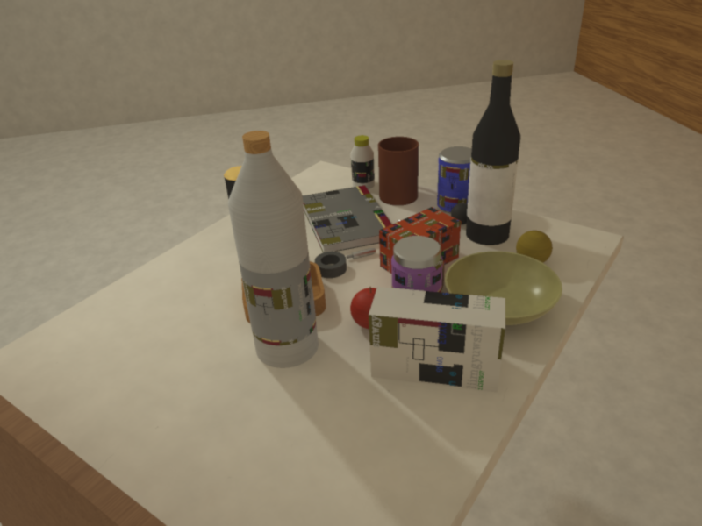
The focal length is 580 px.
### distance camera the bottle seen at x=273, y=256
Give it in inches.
26.7 inches

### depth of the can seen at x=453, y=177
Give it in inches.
41.6 inches

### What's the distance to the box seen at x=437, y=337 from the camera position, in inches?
27.2 inches

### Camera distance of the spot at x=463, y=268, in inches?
35.2 inches

